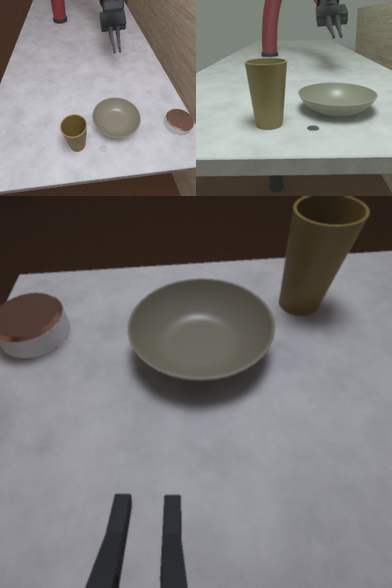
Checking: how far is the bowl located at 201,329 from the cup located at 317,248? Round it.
0.14 m.

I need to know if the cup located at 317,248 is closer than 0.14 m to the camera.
No.

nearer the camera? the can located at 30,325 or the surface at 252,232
The can located at 30,325.

